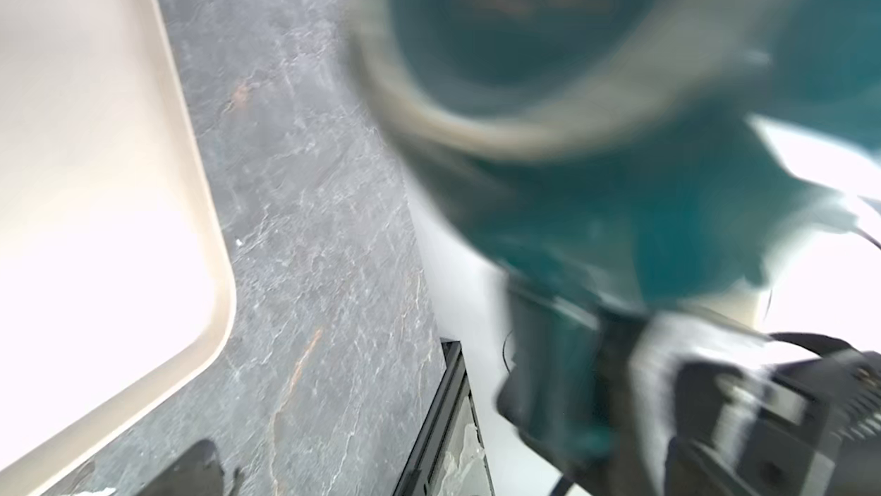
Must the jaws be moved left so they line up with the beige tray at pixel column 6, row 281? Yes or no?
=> Yes.
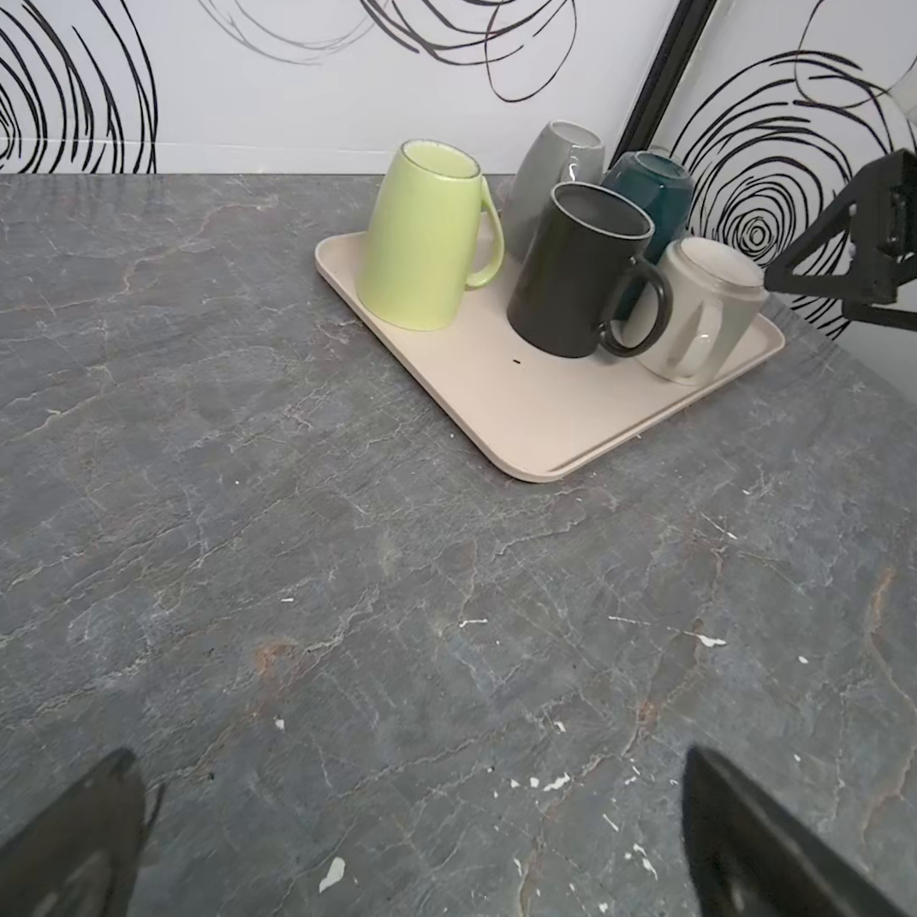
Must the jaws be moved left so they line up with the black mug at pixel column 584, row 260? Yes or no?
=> No.
